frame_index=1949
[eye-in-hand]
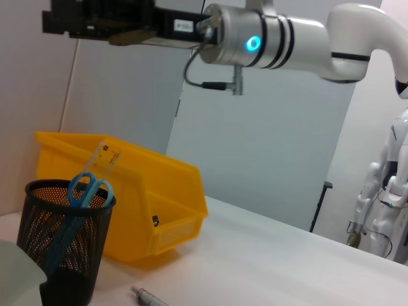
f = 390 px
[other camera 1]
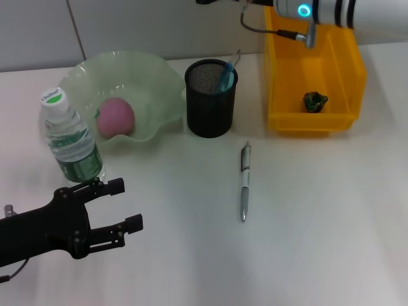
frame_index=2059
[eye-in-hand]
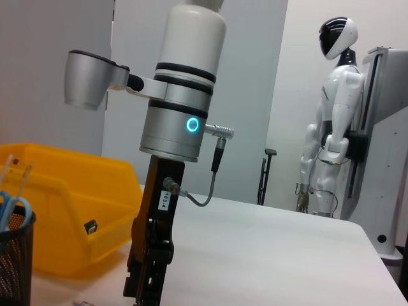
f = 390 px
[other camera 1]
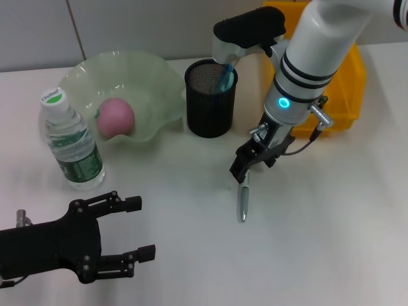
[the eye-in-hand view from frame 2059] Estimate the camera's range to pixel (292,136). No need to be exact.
Approximately 252 cm.
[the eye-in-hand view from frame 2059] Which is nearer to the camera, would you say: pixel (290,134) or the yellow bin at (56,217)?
The yellow bin at (56,217).
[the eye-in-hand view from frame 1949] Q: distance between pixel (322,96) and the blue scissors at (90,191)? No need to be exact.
Approximately 69 cm.
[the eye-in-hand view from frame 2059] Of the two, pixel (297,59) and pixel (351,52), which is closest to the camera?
Pixel (351,52).
